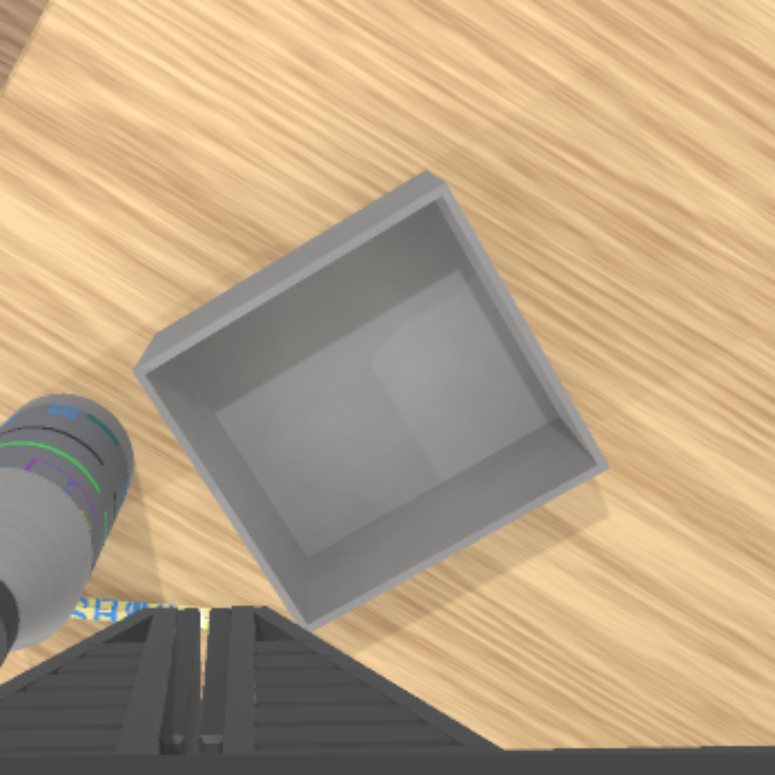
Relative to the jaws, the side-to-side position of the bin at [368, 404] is 4.6 cm right.
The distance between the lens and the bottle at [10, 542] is 31.6 cm.
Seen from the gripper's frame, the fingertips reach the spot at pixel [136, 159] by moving 3.5 cm left, 4.1 cm up and 30.6 cm forward.
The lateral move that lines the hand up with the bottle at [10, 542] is 6.1 cm left.
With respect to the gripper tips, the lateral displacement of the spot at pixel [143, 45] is 3.2 cm left.
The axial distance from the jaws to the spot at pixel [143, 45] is 30.5 cm.
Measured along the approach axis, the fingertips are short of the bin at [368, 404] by 30.1 cm.
